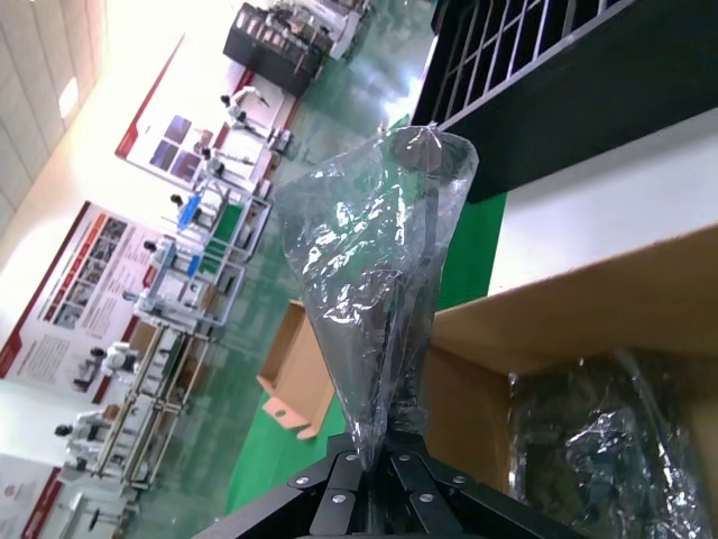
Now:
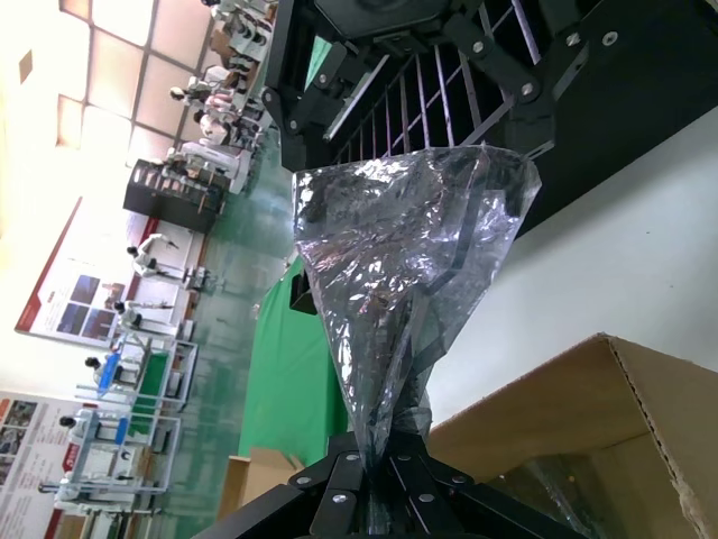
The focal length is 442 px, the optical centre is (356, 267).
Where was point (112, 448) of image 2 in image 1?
[184, 278]
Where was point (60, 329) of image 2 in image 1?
[152, 162]
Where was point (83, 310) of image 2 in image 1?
[174, 149]
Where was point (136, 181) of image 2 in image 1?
[239, 26]
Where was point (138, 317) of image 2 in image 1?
[221, 166]
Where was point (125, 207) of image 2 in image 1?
[224, 52]
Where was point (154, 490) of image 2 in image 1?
[213, 322]
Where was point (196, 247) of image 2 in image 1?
[286, 109]
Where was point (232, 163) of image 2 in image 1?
[339, 23]
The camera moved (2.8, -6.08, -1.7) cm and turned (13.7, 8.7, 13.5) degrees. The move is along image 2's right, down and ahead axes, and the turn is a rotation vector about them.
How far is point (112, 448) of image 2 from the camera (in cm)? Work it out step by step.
In image 1: (184, 278)
Lens distortion: small
Without the rotation = (184, 278) rotated by (-13.7, -8.7, -13.5) degrees = (112, 445)
Shift in y = 445 - 448 = -3 px, too small to triangulate
Depth: about 553.4 cm
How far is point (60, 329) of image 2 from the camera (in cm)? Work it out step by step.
In image 1: (152, 162)
Lens distortion: small
Without the rotation = (152, 162) rotated by (-13.7, -8.7, -13.5) degrees = (60, 326)
Shift in y = 326 - 329 = -3 px, too small to triangulate
Depth: about 635.3 cm
